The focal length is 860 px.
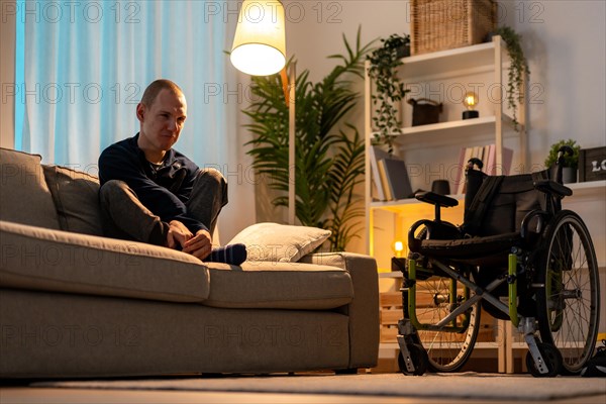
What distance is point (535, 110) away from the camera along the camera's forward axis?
432 cm

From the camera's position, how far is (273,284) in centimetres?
273

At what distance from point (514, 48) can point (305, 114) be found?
1198mm

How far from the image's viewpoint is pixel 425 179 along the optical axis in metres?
4.55

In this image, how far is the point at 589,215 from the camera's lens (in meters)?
4.11

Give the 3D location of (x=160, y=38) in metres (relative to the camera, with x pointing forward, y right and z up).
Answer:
(4.38, -0.73, 0.84)

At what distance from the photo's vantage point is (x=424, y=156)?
4598 millimetres

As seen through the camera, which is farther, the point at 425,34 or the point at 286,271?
the point at 425,34

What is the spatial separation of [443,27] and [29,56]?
1992mm

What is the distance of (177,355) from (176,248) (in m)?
0.34

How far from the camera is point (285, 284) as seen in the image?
2.77m

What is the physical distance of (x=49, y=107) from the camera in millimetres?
3736

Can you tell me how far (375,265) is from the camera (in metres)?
3.22

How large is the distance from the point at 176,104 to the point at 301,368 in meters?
1.03

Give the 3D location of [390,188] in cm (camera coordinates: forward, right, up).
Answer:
(429, 44, 7)

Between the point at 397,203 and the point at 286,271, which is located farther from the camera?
the point at 397,203

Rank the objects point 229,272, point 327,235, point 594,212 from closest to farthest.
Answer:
1. point 229,272
2. point 327,235
3. point 594,212

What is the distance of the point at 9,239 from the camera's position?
204cm

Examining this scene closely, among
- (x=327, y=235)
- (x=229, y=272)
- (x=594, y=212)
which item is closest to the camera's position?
(x=229, y=272)

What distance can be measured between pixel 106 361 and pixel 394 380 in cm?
75

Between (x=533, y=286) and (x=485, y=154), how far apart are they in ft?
4.99

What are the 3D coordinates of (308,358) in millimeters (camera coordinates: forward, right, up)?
(2834, 18, -517)

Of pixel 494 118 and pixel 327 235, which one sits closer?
pixel 327 235
